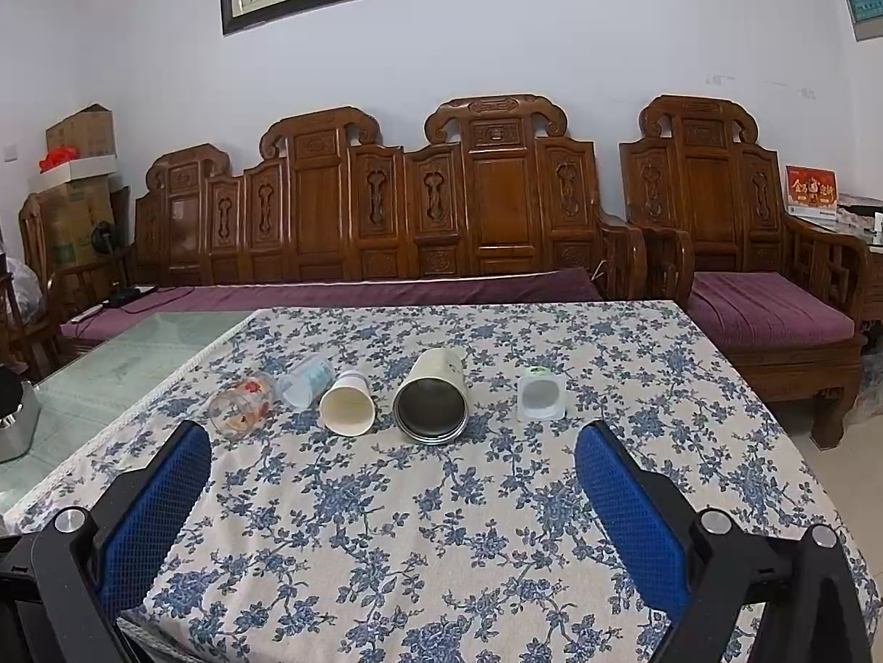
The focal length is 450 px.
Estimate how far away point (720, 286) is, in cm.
112.9
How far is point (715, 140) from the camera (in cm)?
127.5
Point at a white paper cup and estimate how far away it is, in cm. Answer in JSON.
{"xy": [348, 407], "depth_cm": 56.5}
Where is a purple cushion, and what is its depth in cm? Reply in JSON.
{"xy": [570, 285], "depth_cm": 134.6}
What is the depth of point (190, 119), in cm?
187.1
